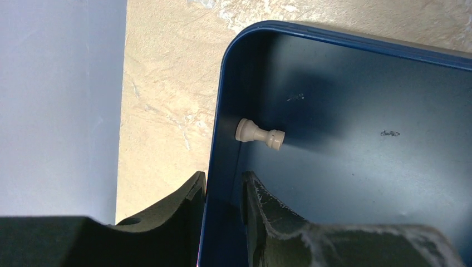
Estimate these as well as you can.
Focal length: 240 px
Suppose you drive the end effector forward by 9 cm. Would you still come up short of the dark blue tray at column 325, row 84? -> no
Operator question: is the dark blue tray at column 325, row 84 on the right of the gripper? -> yes
